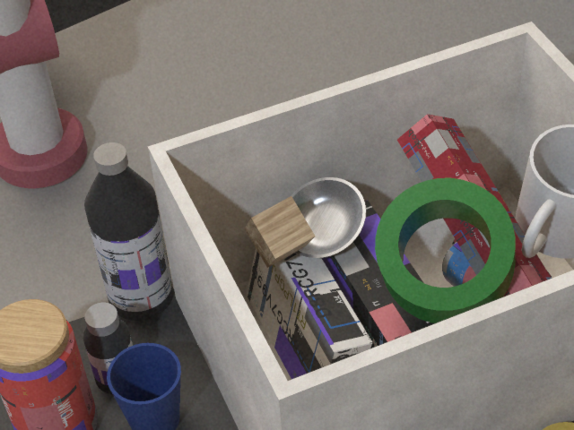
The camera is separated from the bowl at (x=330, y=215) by 112.5 centimetres.
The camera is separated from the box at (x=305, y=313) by 107.0 centimetres.
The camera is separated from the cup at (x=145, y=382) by 111.1 centimetres.
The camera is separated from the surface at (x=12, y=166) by 131.4 centimetres.
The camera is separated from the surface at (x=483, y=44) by 112.9 centimetres.
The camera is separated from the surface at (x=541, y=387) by 102.1 centimetres.
